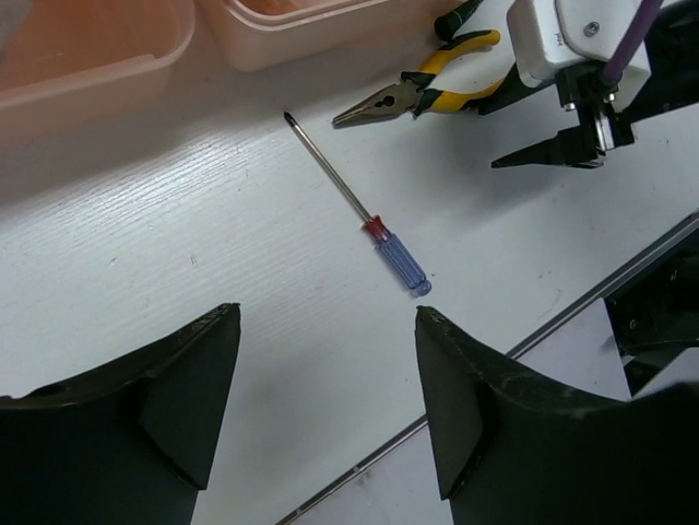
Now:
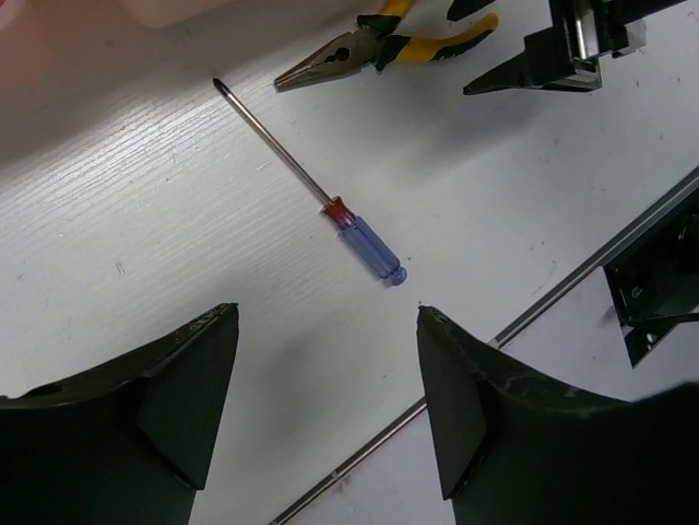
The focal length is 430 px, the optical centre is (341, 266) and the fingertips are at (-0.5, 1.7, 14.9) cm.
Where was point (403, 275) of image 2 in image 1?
[428, 287]
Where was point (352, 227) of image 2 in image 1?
[387, 242]
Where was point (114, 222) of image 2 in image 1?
[193, 221]
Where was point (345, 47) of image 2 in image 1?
[391, 95]
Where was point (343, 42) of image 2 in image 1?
[390, 91]
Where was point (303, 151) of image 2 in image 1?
[351, 176]
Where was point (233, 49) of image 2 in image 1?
[302, 91]
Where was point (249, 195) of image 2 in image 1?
[304, 208]
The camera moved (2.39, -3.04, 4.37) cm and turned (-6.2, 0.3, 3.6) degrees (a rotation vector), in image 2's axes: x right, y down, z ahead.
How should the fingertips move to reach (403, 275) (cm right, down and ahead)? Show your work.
Same point in image 1: (428, 287)
Lens distortion: small
Corrected for the turn = (428, 287) rotated by (6.2, -0.3, -3.6) degrees = (425, 235)
Shift in y = 235 − 275 = -40 px
Pixels from centre = 235 − 266 = -31 px
Depth = (focal length × move down − pixels from centre × move ahead) ÷ shift = (430 × (-3.04) − (-31) × 4.37) ÷ (-40) = (-1307.2 − (-135.47)) ÷ (-40) = -1171.73 ÷ (-40) = 29.3 cm
Right of the camera = (x − centre x) × depth ÷ focal length = (403 − 341) × 29.3 ÷ 430 = 4.2 cm
Down from the camera = (y − centre y) × depth ÷ focal length = (275 − 266) × 29.3 ÷ 430 = 0.6 cm
Offset = (right, down, depth) − fingertips = (4.2, 0.6, 29.3) − (-0.5, 1.7, 14.9) = (4.7, -1.1, 14.4) cm
Would the fingertips close on that exact spot? no
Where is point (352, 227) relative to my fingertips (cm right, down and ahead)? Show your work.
Same point in image 1: (387, 242)
Lens distortion: small
Corrected for the turn = (387, 242) rotated by (6.2, -0.3, -3.6) degrees = (382, 192)
Shift in y = 192 − 227 = -35 px
Pixels from centre = 192 − 266 = -74 px
Depth = (focal length × move down − pixels from centre × move ahead) ÷ shift = (430 × (-3.04) − (-74) × 4.37) ÷ (-35) = (-1307.2 − (-323.38)) ÷ (-35) = -983.82 ÷ (-35) = 28.1 cm
Right of the camera = (x − centre x) × depth ÷ focal length = (352 − 341) × 28.1 ÷ 430 = 0.7 cm
Down from the camera = (y − centre y) × depth ÷ focal length = (227 − 266) × 28.1 ÷ 430 = -2.5 cm
Offset = (right, down, depth) − fingertips = (0.7, -2.5, 28.1) − (-0.5, 1.7, 14.9) = (1.2, -4.2, 13.2) cm
Would the fingertips close on that exact spot? no
